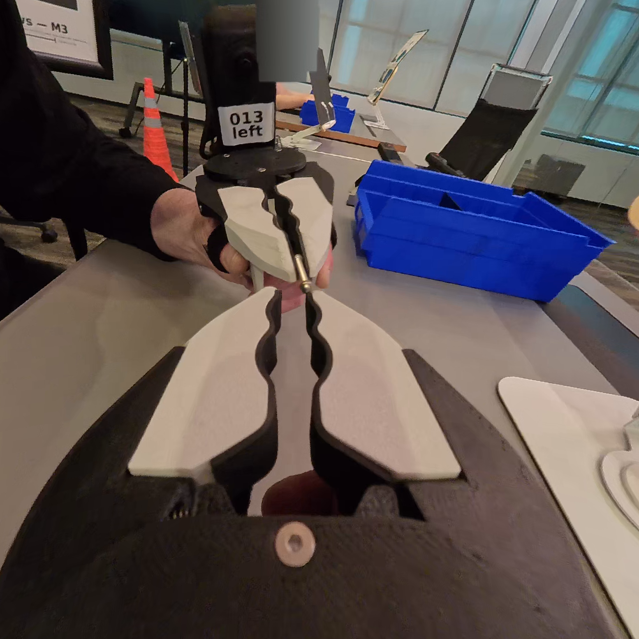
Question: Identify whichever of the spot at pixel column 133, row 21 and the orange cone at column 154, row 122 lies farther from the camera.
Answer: spot at pixel column 133, row 21

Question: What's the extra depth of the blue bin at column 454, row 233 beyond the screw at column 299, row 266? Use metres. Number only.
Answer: 0.27

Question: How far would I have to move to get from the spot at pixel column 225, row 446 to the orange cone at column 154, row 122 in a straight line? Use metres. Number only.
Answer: 2.91

